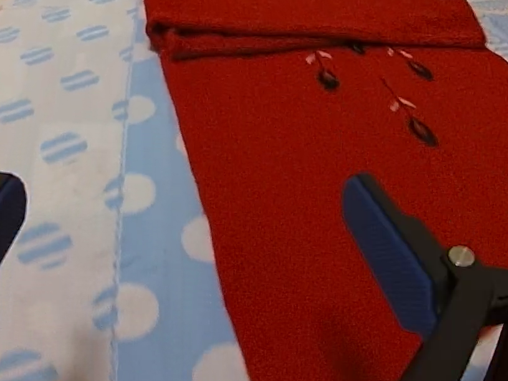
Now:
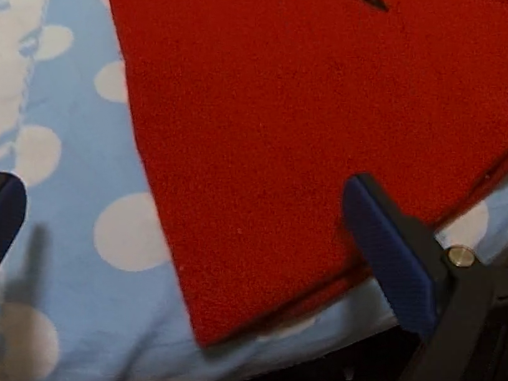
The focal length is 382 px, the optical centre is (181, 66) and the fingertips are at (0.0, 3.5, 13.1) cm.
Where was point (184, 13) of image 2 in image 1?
[258, 165]
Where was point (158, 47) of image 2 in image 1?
[236, 202]
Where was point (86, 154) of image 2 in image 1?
[179, 308]
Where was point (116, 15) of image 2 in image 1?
[193, 165]
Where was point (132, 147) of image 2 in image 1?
[221, 305]
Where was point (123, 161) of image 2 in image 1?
[212, 313]
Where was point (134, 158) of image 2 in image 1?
[223, 313]
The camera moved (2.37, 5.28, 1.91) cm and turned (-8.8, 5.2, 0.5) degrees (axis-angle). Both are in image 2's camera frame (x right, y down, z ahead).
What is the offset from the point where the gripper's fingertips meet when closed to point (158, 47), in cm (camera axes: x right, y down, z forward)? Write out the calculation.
Same point in image 1: (236, 202)
Lens distortion: too large to triangulate
Depth by eye ≈ 18.2 cm
Right of the camera = (x - centre x) * depth / focal length = (158 - 181) * 18.2 / 382 = -1.1 cm
Down from the camera = (y - centre y) * depth / focal length = (47 - 66) * 18.2 / 382 = -0.9 cm
Offset = (right, down, depth) - fingertips = (-1.1, -0.9, 18.2) - (0.0, 3.5, 13.1) = (-1.1, -4.4, 5.1) cm
Would closing now pinch that exact spot? no
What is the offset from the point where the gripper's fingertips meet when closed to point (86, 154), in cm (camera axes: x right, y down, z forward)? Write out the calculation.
Same point in image 1: (179, 308)
Lens distortion: too large to triangulate
Depth by eye ≈ 14.4 cm
Right of the camera ≈ -3.7 cm
Down from the camera ≈ 3.5 cm
Offset = (right, down, depth) - fingertips = (-3.7, 3.5, 14.4) - (0.0, 3.5, 13.1) = (-3.7, 0.0, 1.3) cm
Would closing now pinch that exact spot? maybe
